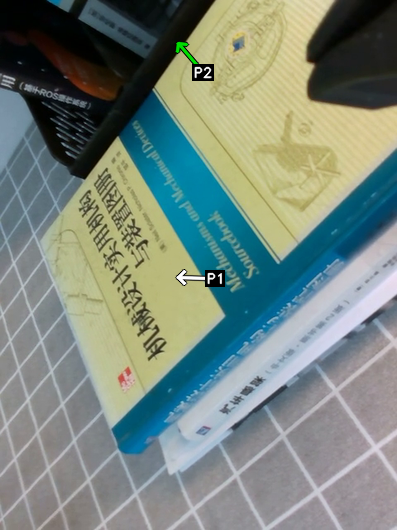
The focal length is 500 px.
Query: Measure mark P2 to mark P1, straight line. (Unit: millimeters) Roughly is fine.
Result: 164 millimetres
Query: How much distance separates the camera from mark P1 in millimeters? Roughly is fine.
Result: 309 millimetres
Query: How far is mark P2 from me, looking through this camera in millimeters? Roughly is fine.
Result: 346 millimetres
